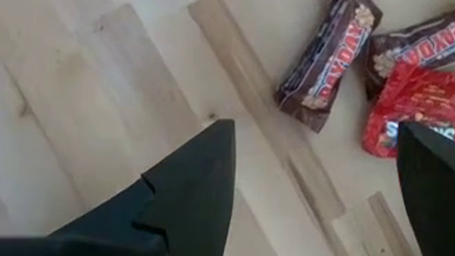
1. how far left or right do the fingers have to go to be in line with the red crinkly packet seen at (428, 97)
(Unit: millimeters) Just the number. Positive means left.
-91
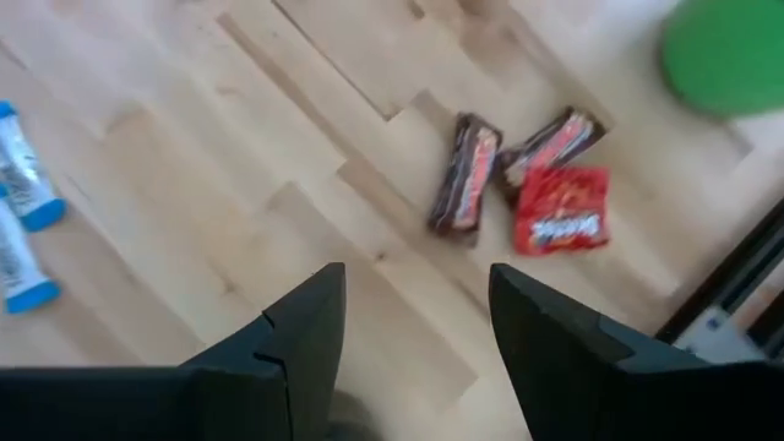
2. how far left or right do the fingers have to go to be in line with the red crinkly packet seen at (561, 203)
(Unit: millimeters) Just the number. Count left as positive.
-125
